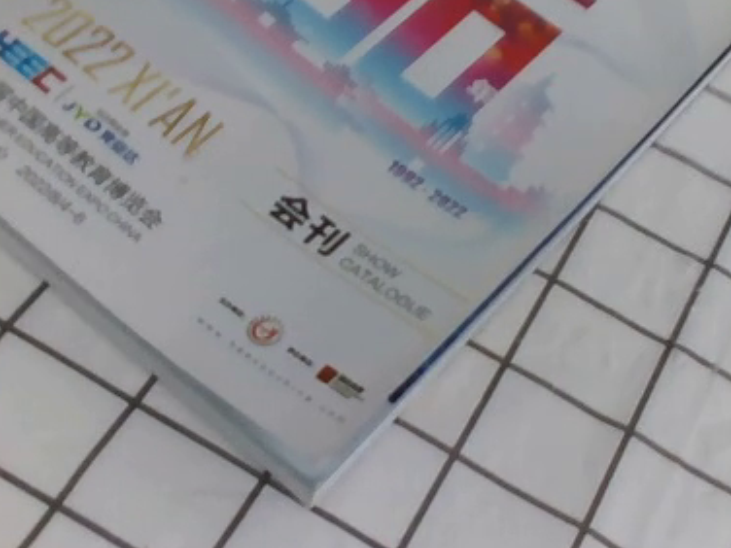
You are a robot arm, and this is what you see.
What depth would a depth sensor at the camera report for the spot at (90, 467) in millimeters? 361 mm
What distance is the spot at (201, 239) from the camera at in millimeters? 394 mm
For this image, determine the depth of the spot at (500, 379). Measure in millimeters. 399 mm
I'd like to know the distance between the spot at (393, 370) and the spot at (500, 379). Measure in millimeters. 42 mm
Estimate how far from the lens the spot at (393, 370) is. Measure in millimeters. 380 mm
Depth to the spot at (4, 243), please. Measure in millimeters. 388 mm
